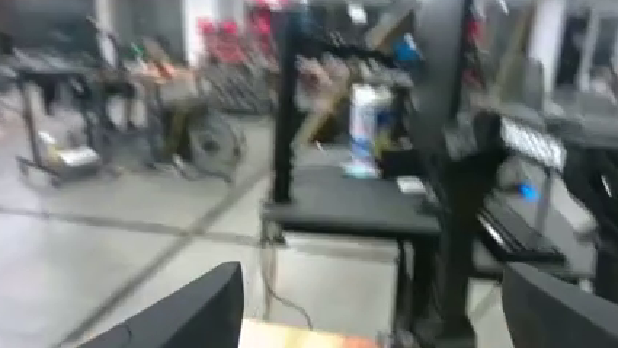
Is the spot at (460, 194) further away from the camera than the spot at (134, 128)?
nope

whats closer to the camera the spot at (614, 264) or the spot at (572, 326)
the spot at (572, 326)

Which is nearer to us in this shot, the spot at (538, 152) or the spot at (151, 159)?
the spot at (538, 152)

How far away does the spot at (243, 337) sit from the point where this was shot?
38.3 inches

